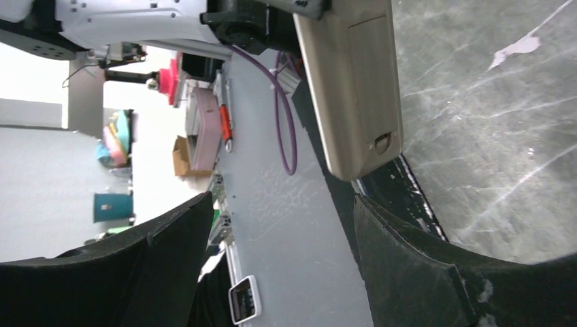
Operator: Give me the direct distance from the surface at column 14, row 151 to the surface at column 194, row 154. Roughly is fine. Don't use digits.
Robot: two hundred sixty-three centimetres
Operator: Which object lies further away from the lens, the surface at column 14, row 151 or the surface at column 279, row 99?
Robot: the surface at column 14, row 151
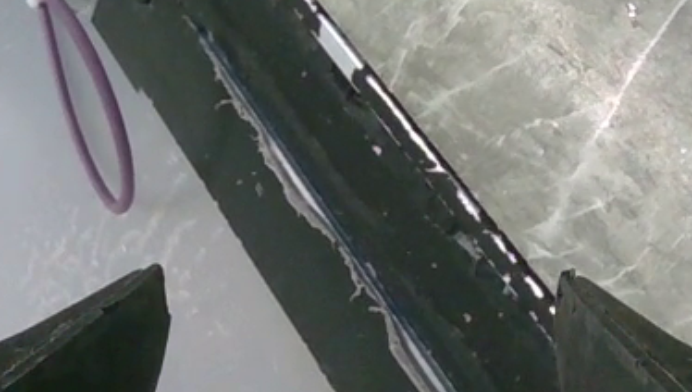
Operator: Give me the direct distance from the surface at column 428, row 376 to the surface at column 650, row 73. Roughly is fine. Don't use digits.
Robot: fifteen centimetres
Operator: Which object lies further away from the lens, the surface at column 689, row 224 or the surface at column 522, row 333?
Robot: the surface at column 522, row 333
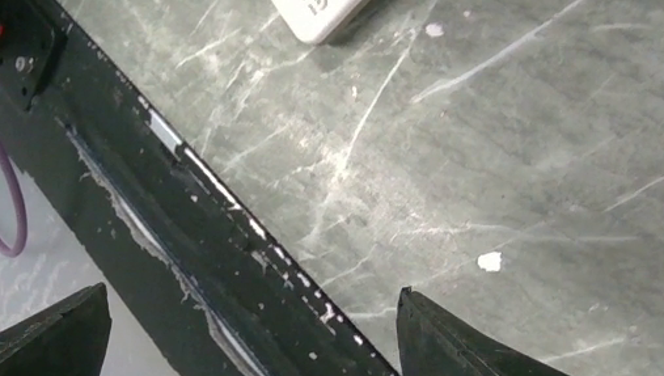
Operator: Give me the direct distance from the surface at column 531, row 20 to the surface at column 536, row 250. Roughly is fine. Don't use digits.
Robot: ten centimetres
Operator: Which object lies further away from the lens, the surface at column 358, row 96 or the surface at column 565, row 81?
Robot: the surface at column 358, row 96
